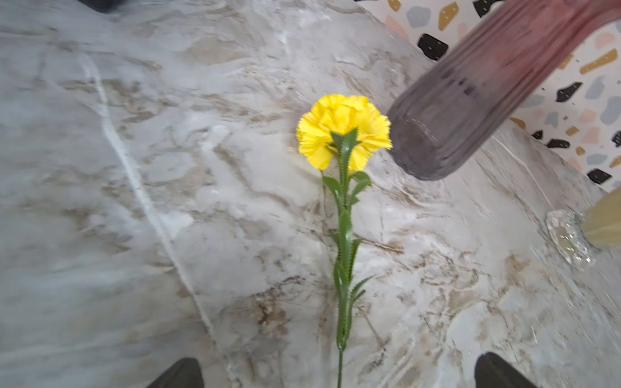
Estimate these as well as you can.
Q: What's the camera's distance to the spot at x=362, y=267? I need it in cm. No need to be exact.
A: Around 23cm
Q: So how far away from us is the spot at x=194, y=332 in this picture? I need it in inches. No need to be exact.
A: Around 6in
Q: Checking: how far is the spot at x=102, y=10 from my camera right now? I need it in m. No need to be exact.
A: Around 0.24m
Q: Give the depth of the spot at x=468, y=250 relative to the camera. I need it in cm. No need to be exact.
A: Around 29cm
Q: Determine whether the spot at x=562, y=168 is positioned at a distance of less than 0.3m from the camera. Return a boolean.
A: False
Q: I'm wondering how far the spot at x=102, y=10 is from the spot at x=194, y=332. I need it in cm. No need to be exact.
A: Around 23cm
